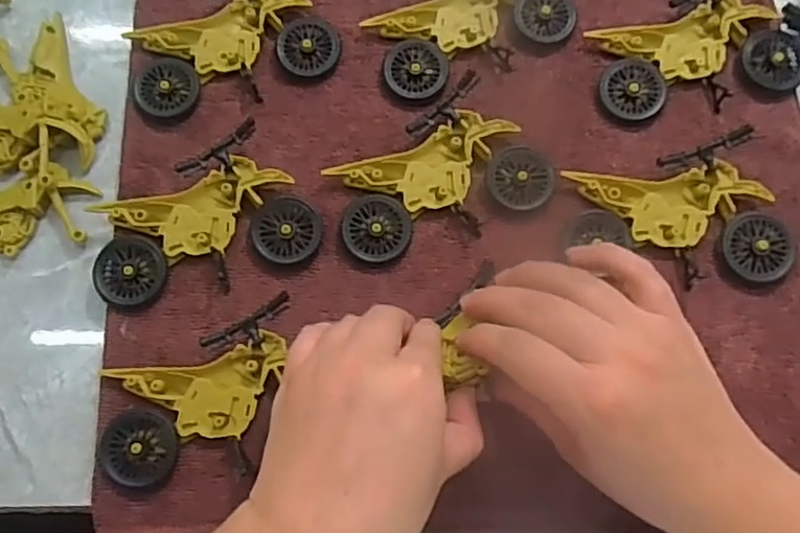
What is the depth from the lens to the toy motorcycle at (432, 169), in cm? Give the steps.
Edges: (337, 166), (479, 234)
Physical size parallel to the image plane ≈ 8.5 cm
Size in the image = sqrt((479 - 337)^2 + (234 - 166)^2) = 157 px
Focal length ≈ 660 px
Distance = focal length * physical size / size in the image = 660 * 8.5 / 157 = 35.7 cm
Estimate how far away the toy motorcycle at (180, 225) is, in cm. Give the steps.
Edges: (95, 286), (291, 175)
Physical size parallel to the image plane ≈ 11.9 cm
Size in the image = sqrt((291 - 95)^2 + (286 - 175)^2) = 225 px
Distance = focal length * physical size / size in the image = 660 * 11.9 / 225 = 34.9 cm
